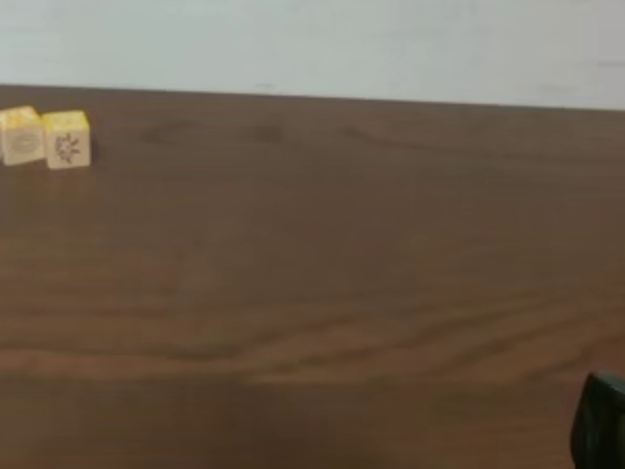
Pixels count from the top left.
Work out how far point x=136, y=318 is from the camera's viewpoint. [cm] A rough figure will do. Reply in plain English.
Point x=136, y=318 lies at roughly 34 cm from the camera.
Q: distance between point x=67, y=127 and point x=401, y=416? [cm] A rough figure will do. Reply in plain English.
As the crow flies, point x=67, y=127 to point x=401, y=416 is 29 cm.
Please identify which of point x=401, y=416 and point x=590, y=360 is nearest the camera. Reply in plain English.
Of point x=590, y=360 and point x=401, y=416, the one nearer the lens is point x=401, y=416.
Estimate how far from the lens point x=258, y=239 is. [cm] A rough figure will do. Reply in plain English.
The distance from the camera to point x=258, y=239 is 42 cm.
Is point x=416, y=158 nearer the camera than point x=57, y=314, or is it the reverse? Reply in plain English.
Weighing point x=416, y=158 against point x=57, y=314 for camera distance, the nearer is point x=57, y=314.
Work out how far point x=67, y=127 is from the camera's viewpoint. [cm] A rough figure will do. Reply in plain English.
The distance between the lens and point x=67, y=127 is 44 cm.
